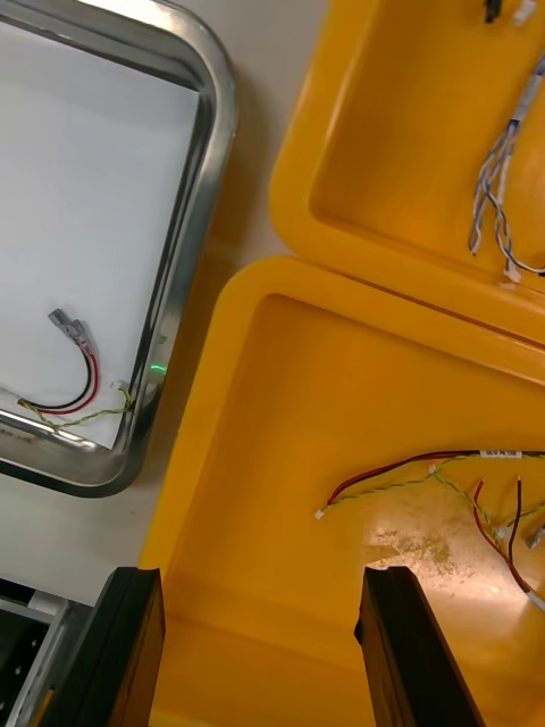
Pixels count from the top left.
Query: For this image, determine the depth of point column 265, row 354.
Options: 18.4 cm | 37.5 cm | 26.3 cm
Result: 26.3 cm
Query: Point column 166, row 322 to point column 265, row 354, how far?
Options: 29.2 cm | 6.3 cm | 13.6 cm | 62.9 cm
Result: 6.3 cm
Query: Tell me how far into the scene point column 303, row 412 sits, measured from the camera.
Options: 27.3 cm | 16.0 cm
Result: 27.3 cm
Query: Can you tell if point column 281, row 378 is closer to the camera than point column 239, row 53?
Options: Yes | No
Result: No
